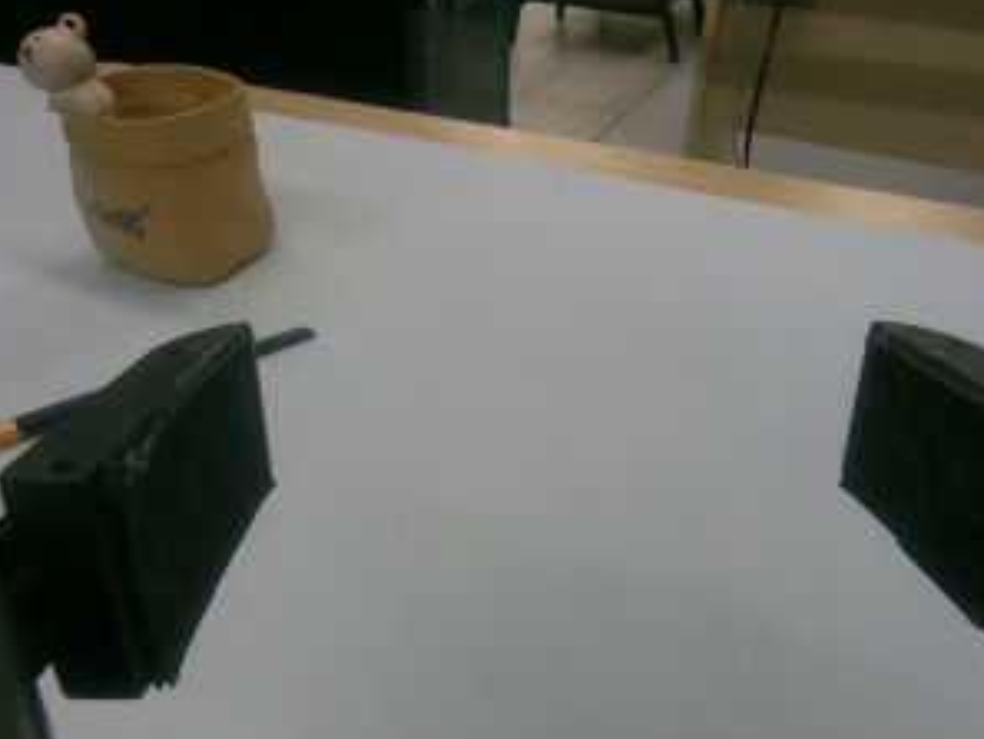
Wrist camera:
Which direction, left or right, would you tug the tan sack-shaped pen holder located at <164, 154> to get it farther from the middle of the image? left
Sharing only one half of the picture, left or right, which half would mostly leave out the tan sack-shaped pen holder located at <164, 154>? right
